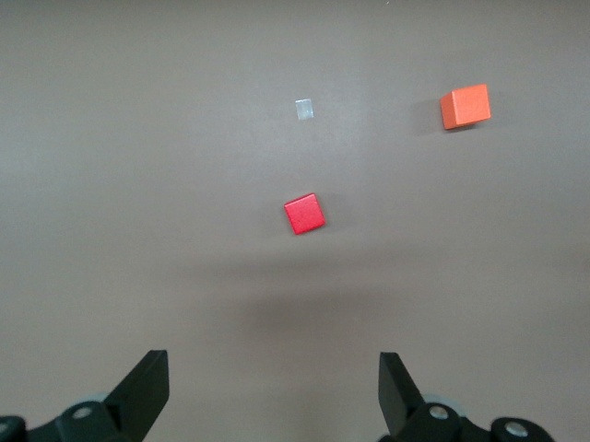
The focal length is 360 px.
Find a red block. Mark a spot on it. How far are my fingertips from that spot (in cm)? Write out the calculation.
Where the fingertips would meet: pixel (275, 359), depth ~ 16.4 cm
Red block: pixel (304, 211), depth ~ 53.5 cm
Ahead = object depth - fingertip depth = 53.5 - 16.4 = 37.1 cm
Right of the fingertips ~ 2.1 cm
Down from the fingertips ~ -8.3 cm
Straight-line distance = sqrt(ahead**2 + right**2 + down**2) = sqrt(37.1**2 + 2.1**2 + (-8.3)**2) = 38.1 cm
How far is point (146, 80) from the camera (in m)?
0.560
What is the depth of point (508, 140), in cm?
55.5
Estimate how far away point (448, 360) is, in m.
0.599
